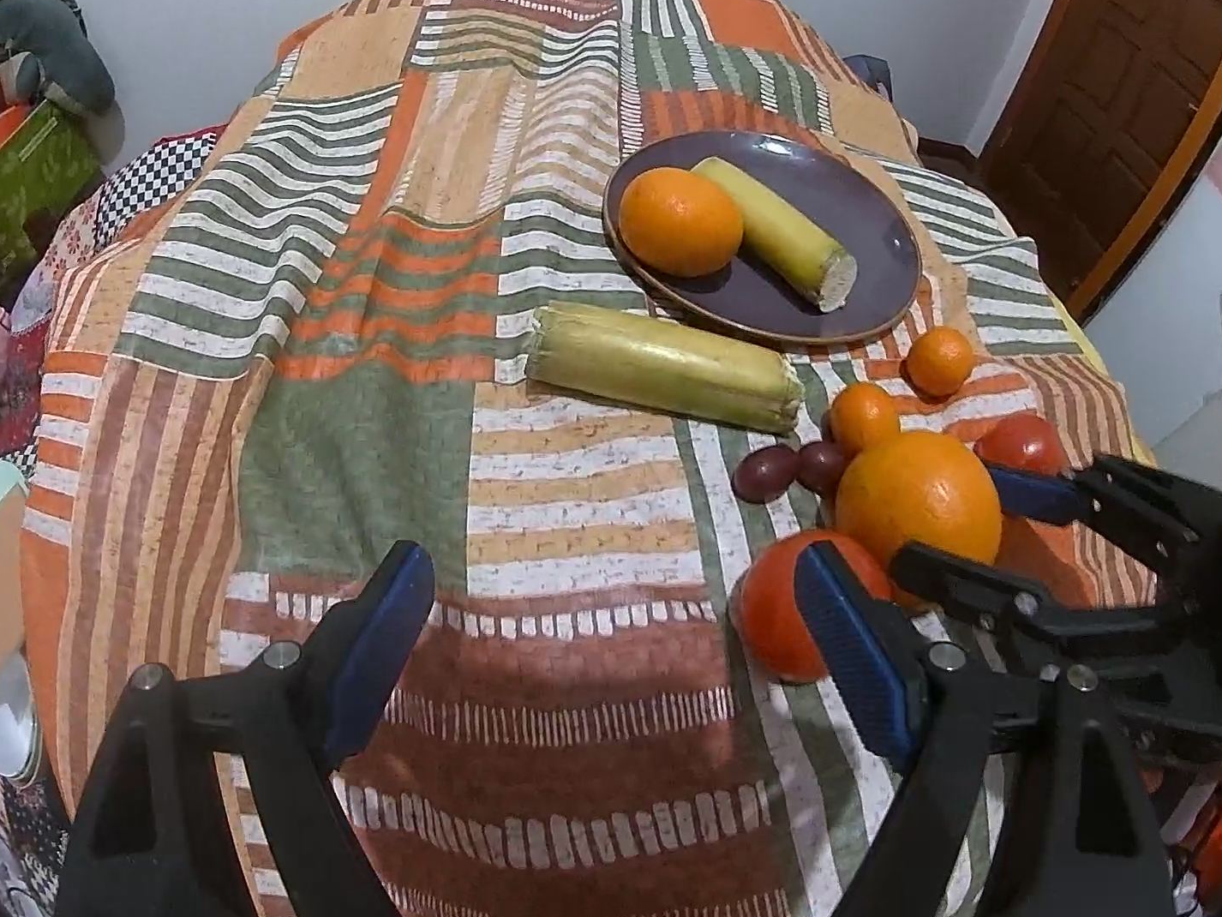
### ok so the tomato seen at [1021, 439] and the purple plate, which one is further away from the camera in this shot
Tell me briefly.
The purple plate is farther.

